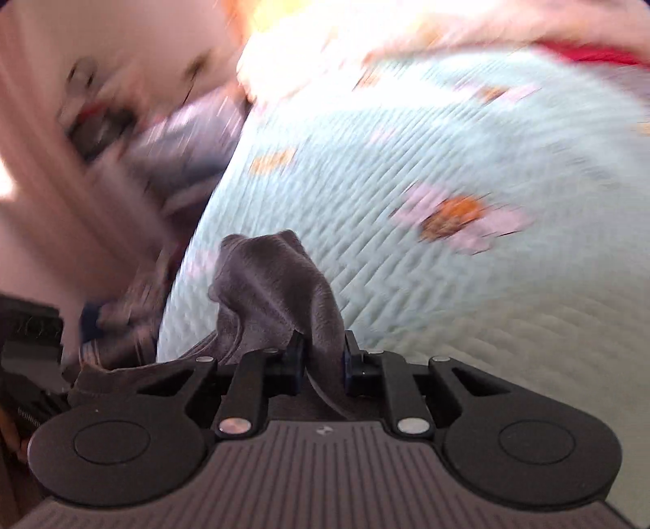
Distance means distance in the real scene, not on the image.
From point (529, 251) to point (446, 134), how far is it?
10.45 inches

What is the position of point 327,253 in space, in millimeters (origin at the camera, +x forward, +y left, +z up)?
(333, 2, 18)

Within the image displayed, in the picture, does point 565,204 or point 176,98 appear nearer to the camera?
point 565,204

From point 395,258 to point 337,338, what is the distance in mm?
192

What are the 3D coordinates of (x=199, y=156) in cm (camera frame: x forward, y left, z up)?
(116.9, 56.0, 48.9)

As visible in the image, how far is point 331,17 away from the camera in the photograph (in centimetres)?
64.9

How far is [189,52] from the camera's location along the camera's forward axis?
102.7cm

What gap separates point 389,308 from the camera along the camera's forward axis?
262 millimetres

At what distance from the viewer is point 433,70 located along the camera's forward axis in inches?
24.01

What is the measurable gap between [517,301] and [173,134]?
1.33 meters

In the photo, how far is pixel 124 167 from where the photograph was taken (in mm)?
1184

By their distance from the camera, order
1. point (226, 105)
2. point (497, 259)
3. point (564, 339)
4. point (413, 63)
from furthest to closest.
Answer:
1. point (226, 105)
2. point (413, 63)
3. point (497, 259)
4. point (564, 339)

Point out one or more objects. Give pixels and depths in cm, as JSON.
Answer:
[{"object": "bedspread", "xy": [447, 325], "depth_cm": 23.2}]

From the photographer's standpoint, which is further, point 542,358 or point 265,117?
point 265,117

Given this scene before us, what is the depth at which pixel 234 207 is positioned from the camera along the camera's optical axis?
481 millimetres

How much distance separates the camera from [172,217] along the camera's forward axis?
1.43 meters

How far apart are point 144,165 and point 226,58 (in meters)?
0.63

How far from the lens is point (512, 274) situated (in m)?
0.24
